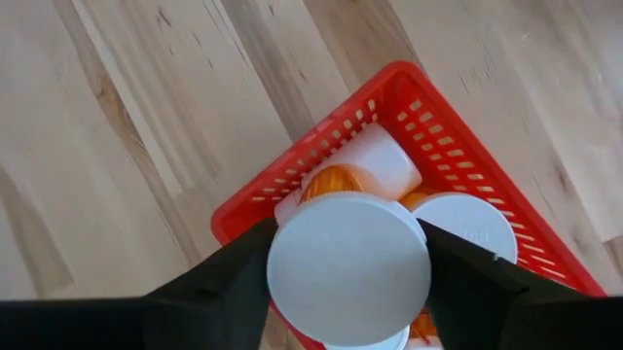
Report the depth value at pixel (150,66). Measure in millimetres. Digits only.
201

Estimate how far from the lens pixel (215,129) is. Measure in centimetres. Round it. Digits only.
20

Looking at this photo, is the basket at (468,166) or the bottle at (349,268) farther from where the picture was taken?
basket

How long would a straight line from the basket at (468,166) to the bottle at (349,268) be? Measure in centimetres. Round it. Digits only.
9

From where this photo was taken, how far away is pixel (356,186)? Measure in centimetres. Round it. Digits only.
14

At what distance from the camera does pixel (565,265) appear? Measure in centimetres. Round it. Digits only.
12

